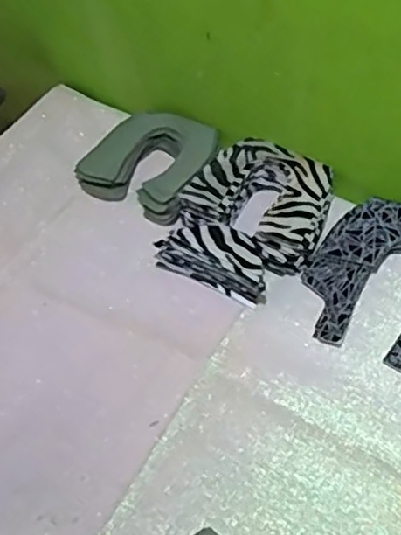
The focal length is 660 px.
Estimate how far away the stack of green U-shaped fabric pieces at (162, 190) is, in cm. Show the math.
Edges: (76, 165), (179, 209)
True span ≈ 14.1 cm
Apparent span = √((179 − 76)² + (209 − 165)²) = 112 px
Depth = focal length × true span ÷ apparent span = 660 × 14.1 ÷ 112 = 83.1 cm
